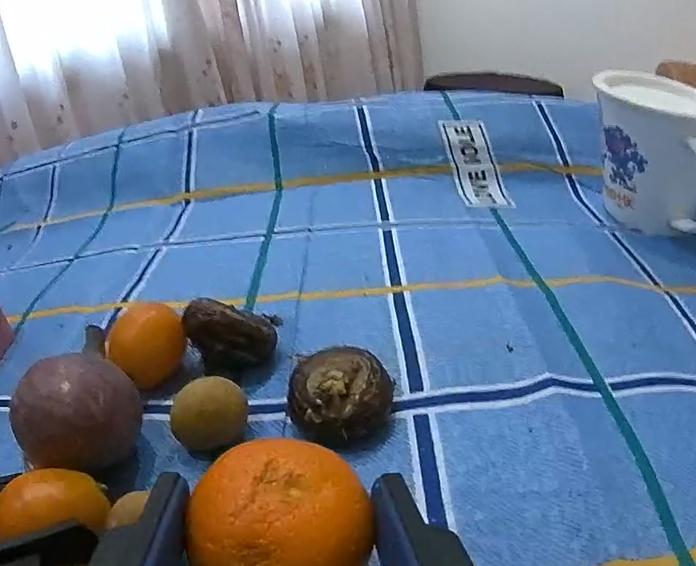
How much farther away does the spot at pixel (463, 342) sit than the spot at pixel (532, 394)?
3.1 cm.
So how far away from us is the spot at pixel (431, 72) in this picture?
238.5 cm.
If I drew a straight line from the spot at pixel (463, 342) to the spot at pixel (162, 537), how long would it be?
15.3 cm.
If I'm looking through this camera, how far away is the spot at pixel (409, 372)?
19.4 cm.
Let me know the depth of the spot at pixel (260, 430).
17.7 cm.
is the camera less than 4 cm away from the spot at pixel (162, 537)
No.
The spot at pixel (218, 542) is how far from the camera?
9.1 cm.
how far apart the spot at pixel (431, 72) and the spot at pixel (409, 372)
250.5 cm.
